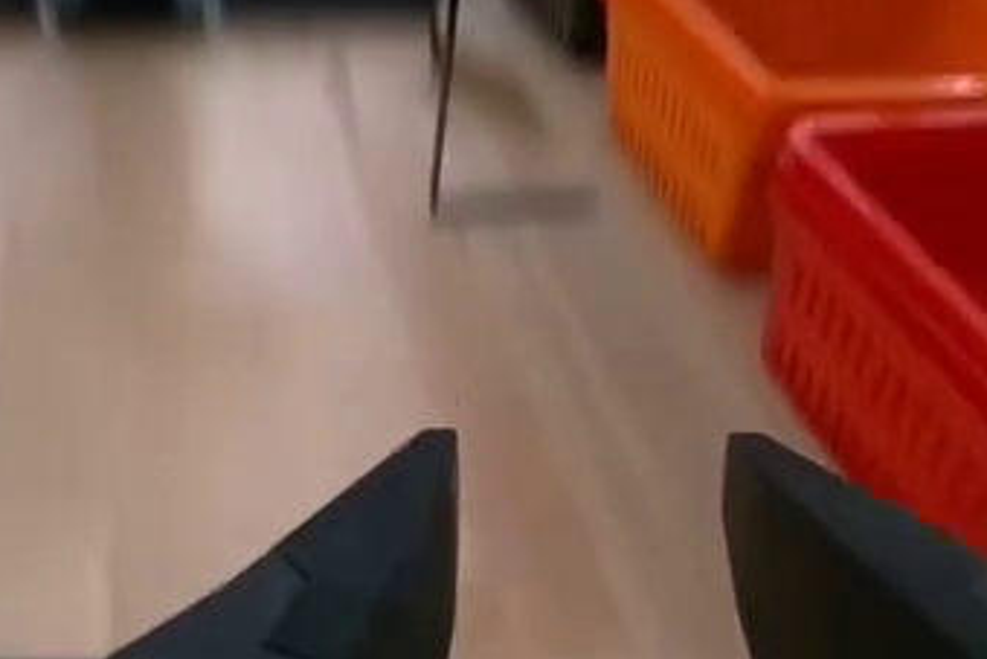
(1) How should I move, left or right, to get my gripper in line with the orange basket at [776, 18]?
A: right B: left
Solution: A
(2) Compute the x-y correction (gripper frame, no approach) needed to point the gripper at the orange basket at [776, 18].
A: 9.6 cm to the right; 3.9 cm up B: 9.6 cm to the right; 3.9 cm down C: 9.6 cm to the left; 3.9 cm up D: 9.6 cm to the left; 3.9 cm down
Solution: A
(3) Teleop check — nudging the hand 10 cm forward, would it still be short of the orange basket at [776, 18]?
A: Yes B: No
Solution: A
